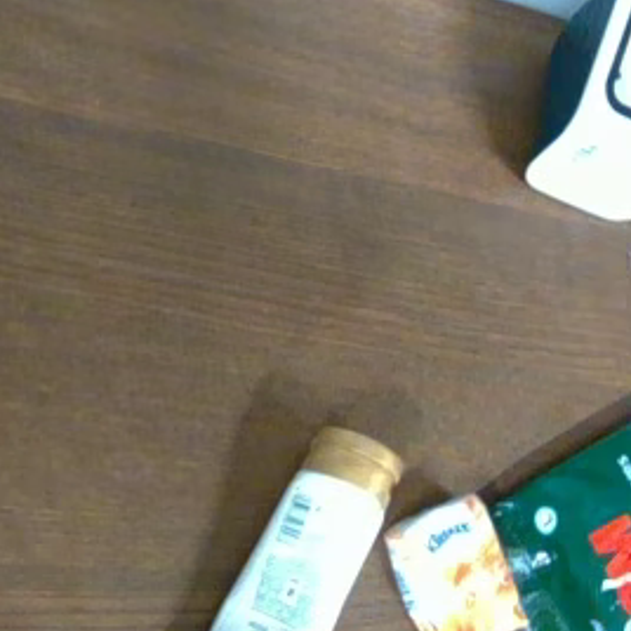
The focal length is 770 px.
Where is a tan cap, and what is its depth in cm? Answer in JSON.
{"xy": [351, 457], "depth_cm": 37.2}
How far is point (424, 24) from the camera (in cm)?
48.2
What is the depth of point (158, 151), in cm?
41.3
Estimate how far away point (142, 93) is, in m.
0.416
